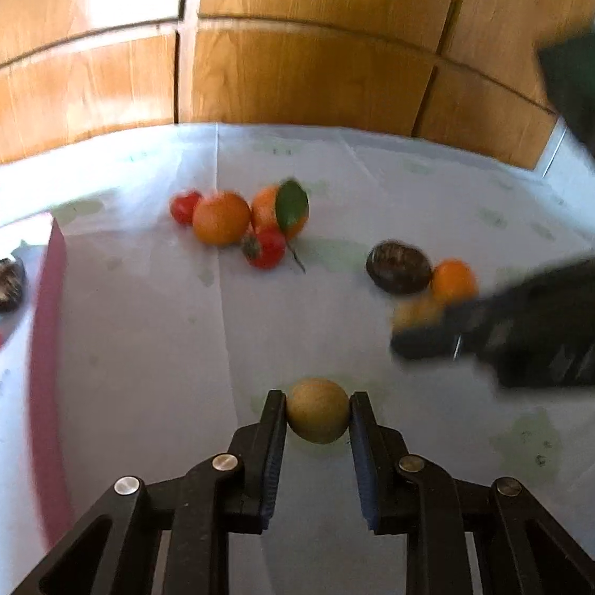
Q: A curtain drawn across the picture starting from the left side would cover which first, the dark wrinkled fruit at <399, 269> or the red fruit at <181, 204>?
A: The red fruit.
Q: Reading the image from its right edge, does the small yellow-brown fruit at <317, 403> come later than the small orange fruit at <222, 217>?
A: No.
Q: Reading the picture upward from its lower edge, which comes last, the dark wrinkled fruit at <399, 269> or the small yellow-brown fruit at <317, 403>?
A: The dark wrinkled fruit.
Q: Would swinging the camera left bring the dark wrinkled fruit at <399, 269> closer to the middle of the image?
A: No.
